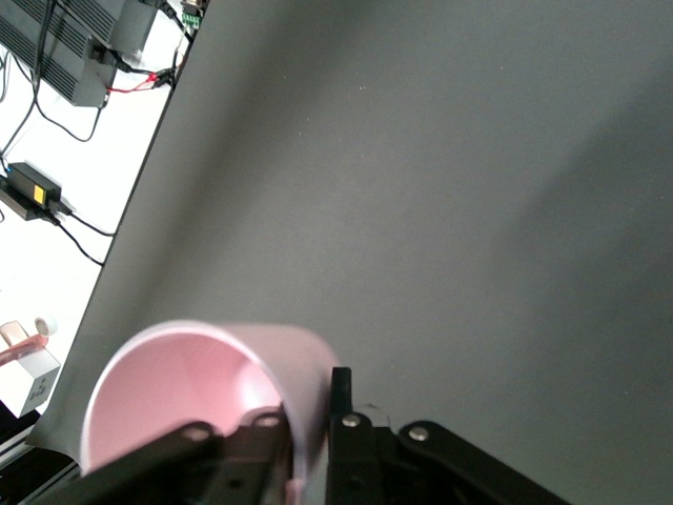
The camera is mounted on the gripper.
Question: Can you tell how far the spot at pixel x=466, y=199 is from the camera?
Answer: 497 millimetres

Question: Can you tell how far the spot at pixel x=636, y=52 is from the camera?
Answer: 401 millimetres

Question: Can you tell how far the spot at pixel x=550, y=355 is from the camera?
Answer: 510 millimetres

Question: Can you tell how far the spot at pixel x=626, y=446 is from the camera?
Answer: 506 millimetres

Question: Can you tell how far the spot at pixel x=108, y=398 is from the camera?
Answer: 188 millimetres

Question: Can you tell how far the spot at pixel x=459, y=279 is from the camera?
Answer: 526 millimetres

